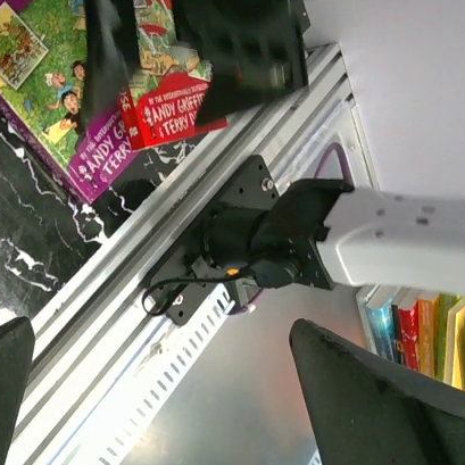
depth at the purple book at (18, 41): 288 millimeters
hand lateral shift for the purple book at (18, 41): left: 100 millimeters
